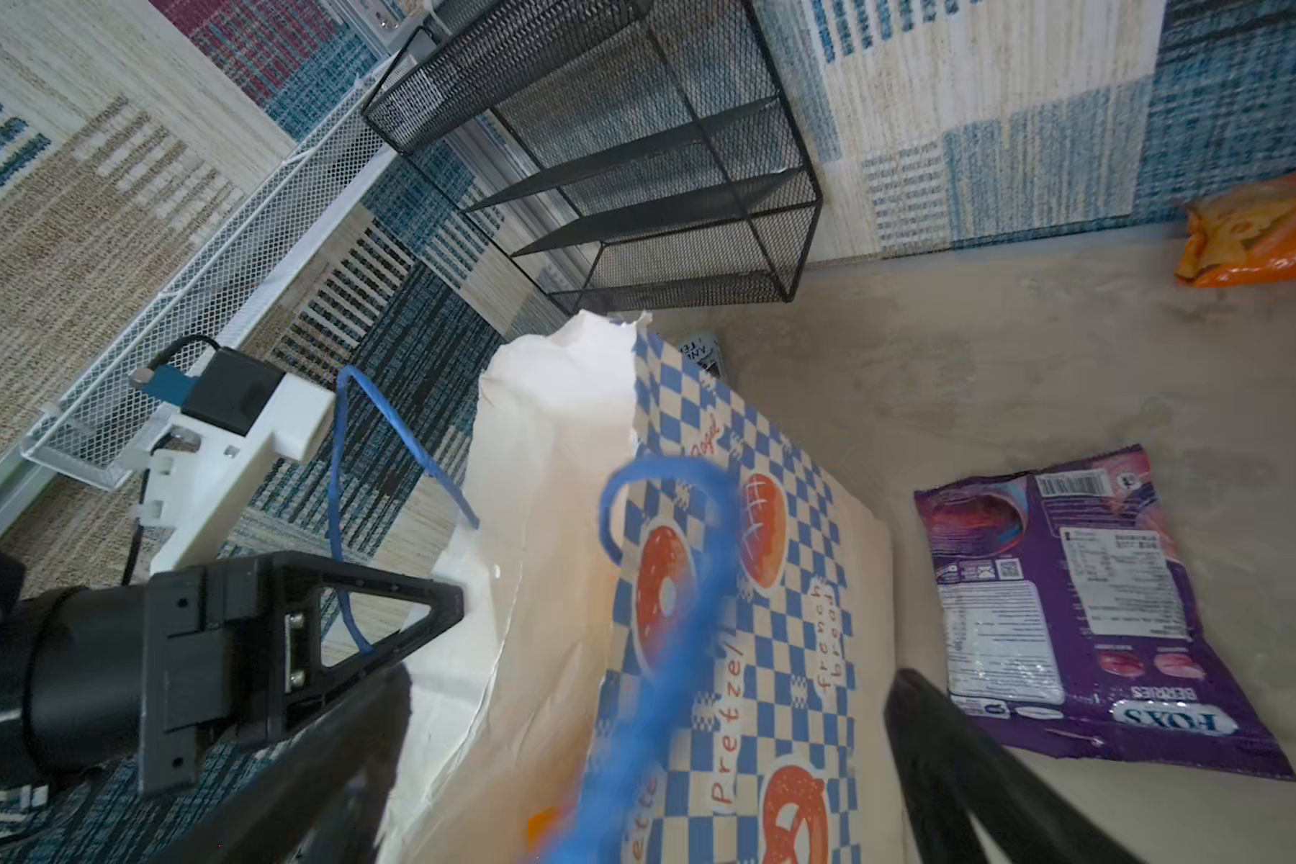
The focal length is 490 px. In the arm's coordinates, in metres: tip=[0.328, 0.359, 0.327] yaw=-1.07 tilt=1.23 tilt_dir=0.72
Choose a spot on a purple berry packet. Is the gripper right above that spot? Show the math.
Purple berry packet: pixel (1084, 670)
Where the gripper would land: (912, 811)
Offset right in the image ~ 0.112 m
Offset up in the image ~ 0.053 m
Image right, in the arm's axes = (cos(yaw), sin(yaw)) = (cos(-1.07), sin(-1.07)) = (0.480, -0.877)
Image up, in the arm's axes = (-sin(yaw), cos(yaw)) = (0.877, 0.480)
Move = offset right * image right + offset up * image up = 0.112 * (0.480, -0.877) + 0.053 * (0.877, 0.480) = (0.100, -0.073) m
Target = tip + move = (0.328, 0.359) + (0.100, -0.073) = (0.428, 0.286) m
Distance to move = sqrt(0.100**2 + (-0.073)**2) = 0.124 m
Lined up (within 0.02 m)? 0.124 >= 0.02, so no
